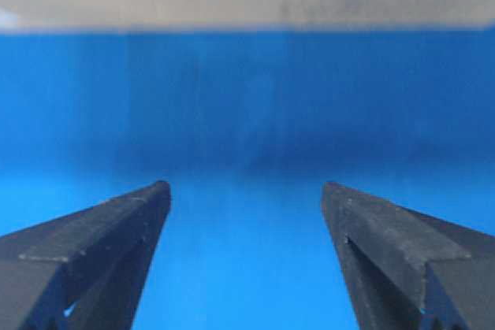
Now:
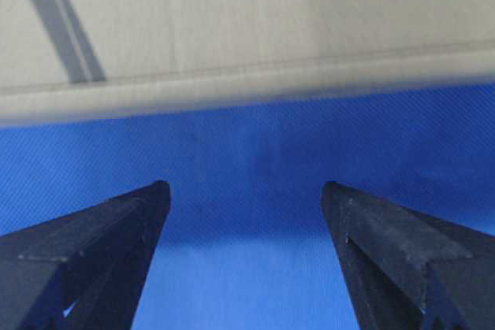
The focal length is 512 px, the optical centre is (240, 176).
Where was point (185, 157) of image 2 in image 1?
[186, 95]
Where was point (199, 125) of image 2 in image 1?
[203, 63]
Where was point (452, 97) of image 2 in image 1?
[454, 62]
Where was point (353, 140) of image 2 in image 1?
[354, 95]
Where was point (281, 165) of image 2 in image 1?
[281, 112]
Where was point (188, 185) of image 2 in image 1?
[186, 123]
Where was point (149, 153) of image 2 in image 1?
[149, 87]
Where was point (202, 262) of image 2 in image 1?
[192, 202]
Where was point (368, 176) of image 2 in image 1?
[365, 133]
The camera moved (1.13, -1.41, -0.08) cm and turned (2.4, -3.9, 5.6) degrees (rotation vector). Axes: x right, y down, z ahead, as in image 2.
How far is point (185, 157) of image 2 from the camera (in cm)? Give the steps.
Match in image 1: (186, 95)
Lens distortion: small
With the camera's turn undone = (186, 95) rotated by (-2.4, 3.9, -5.6) degrees = (215, 121)
Disparity in y = 121 − 157 = -36 px
Pixels from centre = 121 − 176 = -55 px
Depth = (focal length × move down − pixels from centre × move ahead) / disparity = (512 × (-1.41) − (-55) × (-0.08)) / (-36) = (-721.92 − 4.4) / (-36) = -726.32 / (-36) = 20.2 cm
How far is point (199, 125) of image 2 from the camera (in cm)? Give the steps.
Match in image 1: (203, 63)
Lens distortion: small
With the camera's turn undone = (203, 63) rotated by (-2.4, 3.9, -5.6) degrees = (228, 88)
Disparity in y = 88 − 125 = -37 px
Pixels from centre = 88 − 176 = -88 px
Depth = (focal length × move down − pixels from centre × move ahead) / disparity = (512 × (-1.41) − (-88) × (-0.08)) / (-37) = (-721.92 − 7.04) / (-37) = -728.96 / (-37) = 19.7 cm
